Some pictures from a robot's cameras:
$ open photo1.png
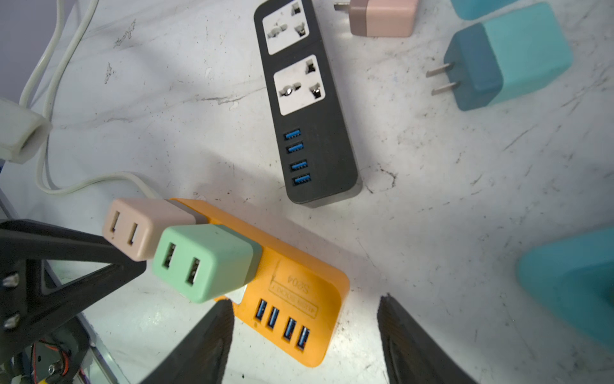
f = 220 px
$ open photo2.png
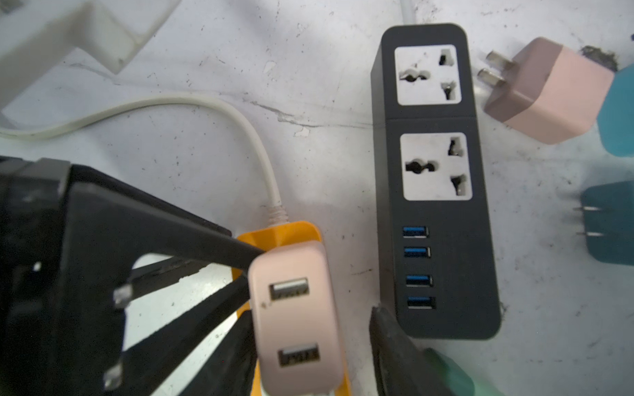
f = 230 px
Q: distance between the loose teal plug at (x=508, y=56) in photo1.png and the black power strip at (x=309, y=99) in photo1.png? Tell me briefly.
Somewhere around 11.4 cm.
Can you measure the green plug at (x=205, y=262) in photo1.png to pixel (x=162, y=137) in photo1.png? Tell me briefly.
Just about 19.2 cm.
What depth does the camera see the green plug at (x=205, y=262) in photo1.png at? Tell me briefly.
10.5 cm or so.
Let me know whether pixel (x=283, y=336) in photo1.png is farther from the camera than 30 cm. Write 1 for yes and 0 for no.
0
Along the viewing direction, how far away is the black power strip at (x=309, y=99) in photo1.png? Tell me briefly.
15.1 cm or so.
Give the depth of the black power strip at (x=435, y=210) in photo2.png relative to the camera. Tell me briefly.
11.9 cm from the camera.
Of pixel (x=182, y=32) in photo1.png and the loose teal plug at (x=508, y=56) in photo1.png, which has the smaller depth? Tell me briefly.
The loose teal plug at (x=508, y=56) in photo1.png is in front.
